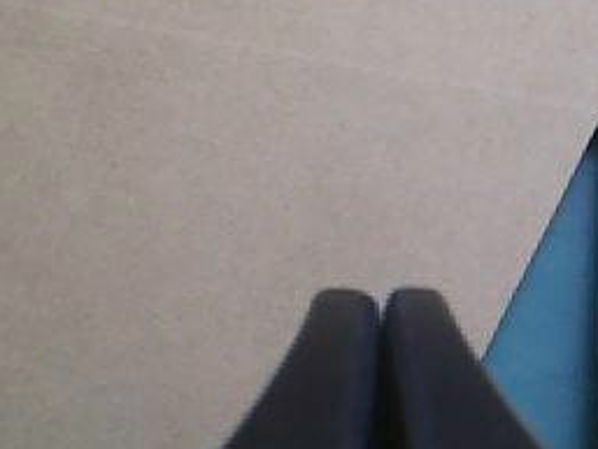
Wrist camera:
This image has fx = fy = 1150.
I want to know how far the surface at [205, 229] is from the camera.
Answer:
23.2 cm
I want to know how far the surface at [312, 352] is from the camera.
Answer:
10.4 cm
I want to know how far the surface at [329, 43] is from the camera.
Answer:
24.6 cm
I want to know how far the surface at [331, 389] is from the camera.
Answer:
9.8 cm
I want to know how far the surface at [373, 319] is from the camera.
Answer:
11.1 cm
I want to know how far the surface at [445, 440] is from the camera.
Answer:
9.0 cm
